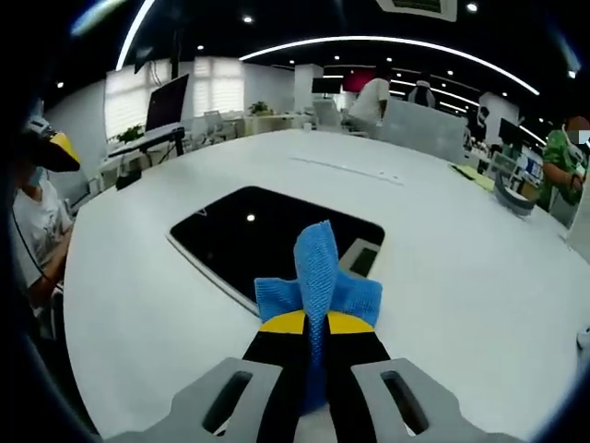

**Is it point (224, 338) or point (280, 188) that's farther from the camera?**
Point (280, 188).

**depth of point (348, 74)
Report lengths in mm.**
About 2261 mm.

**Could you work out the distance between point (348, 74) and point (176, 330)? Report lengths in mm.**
About 3306 mm.

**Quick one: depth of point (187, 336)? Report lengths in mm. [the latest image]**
About 107 mm.

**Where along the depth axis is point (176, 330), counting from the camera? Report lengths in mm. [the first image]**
About 108 mm.

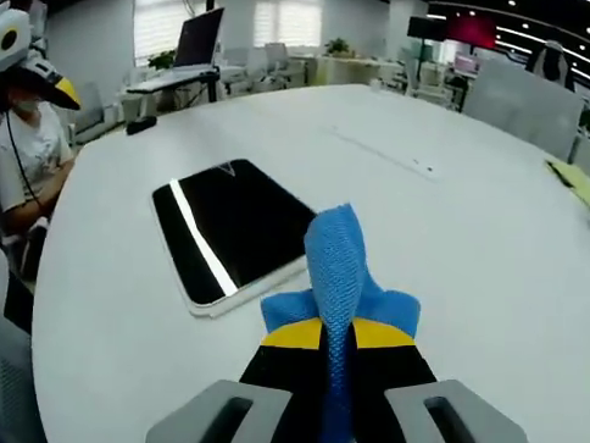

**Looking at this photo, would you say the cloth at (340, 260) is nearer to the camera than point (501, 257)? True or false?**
True.

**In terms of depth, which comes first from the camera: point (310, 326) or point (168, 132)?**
Point (310, 326).

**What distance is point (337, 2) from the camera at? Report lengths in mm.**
About 4130 mm.

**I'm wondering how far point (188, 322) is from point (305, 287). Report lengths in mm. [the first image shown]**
About 99 mm.

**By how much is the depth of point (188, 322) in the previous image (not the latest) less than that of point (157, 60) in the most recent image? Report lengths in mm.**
1953 mm.

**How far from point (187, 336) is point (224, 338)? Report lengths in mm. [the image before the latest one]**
About 32 mm.

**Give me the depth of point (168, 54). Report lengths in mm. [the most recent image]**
About 2156 mm.

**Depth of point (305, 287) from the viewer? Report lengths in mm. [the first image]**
About 113 mm.

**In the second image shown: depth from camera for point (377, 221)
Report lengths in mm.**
About 277 mm.

